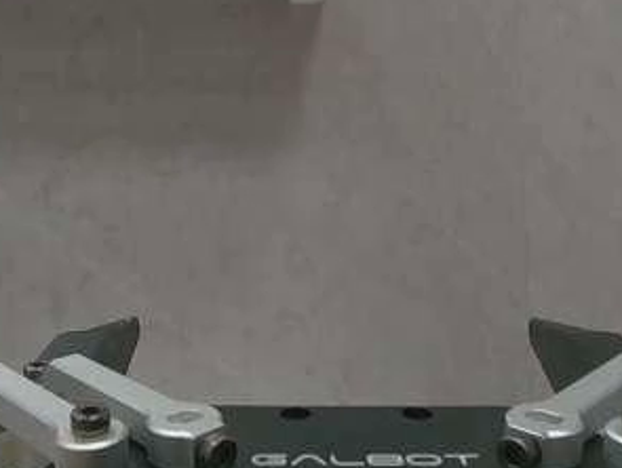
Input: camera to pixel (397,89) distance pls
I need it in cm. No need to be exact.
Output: Close to 66 cm.
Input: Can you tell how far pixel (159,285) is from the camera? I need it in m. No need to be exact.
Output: 0.65 m or so.
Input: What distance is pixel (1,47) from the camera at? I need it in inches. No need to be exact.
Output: 24 in.
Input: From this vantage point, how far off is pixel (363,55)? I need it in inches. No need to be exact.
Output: The depth is 26 in.
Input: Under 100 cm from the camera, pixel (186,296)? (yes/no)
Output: yes
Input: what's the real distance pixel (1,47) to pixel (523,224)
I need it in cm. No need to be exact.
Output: I'd say 44 cm.
